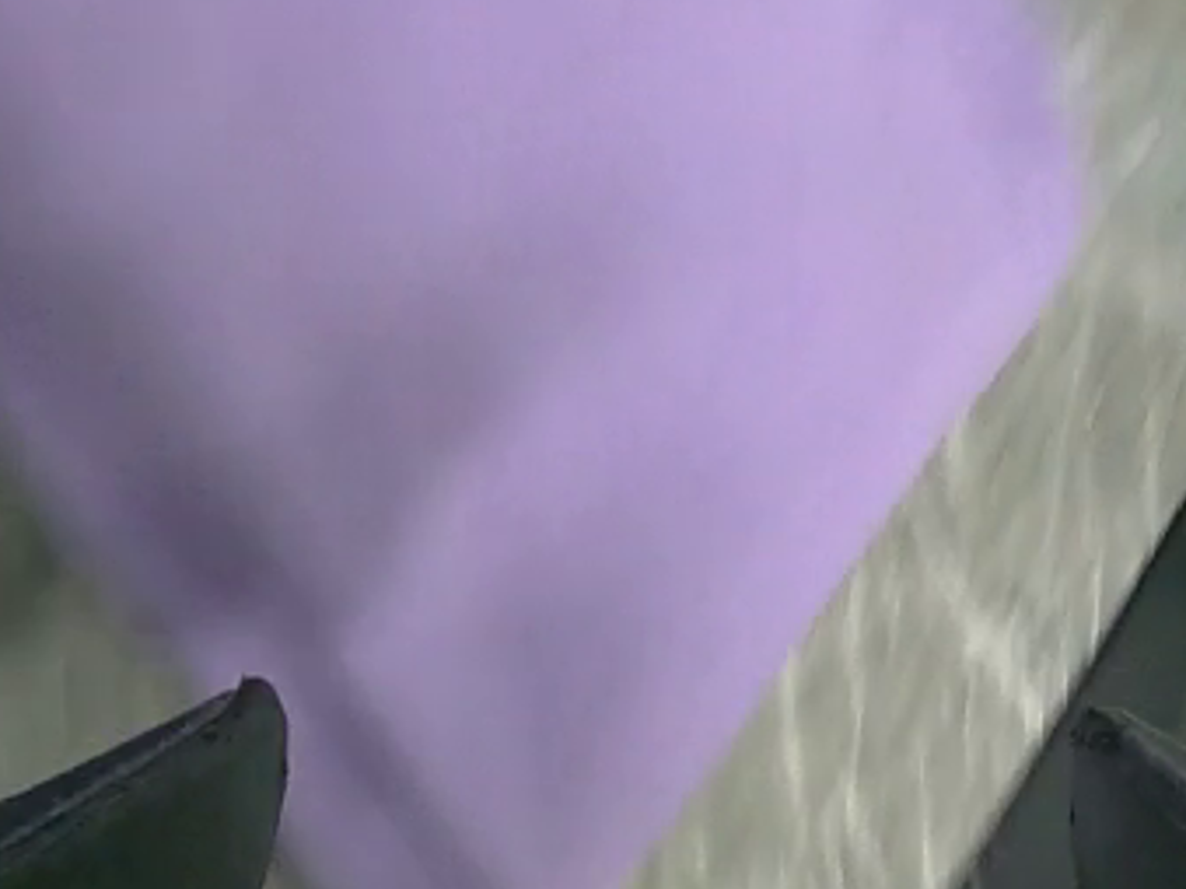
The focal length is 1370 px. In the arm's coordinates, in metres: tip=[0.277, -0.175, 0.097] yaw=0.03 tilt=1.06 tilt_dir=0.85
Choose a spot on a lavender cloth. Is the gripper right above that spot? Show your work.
Lavender cloth: at (463, 176)
Going straight down, the gripper lands at: (243, 614)
Gap right in the picture ≈ 0.031 m
Gap up in the picture ≈ 0.065 m
Picture right, in the arm's axes = (cos(yaw), sin(yaw)) = (cos(0.03), sin(0.03)) = (1.000, 0.030)
Picture up, in the arm's axes = (-sin(yaw), cos(yaw)) = (-0.030, 1.000)
Move = gap right * picture right + gap up * picture up = 0.031 * (1.000, 0.030) + 0.065 * (-0.030, 1.000) = (0.029, 0.066) m
Goal = tip + move = (0.277, -0.175) + (0.029, 0.066) = (0.306, -0.109) m
Distance to move = sqrt(0.029^2 + 0.066^2) = 0.072 m
Lined up (within 0.02 m)? 0.072 >= 0.02, so no
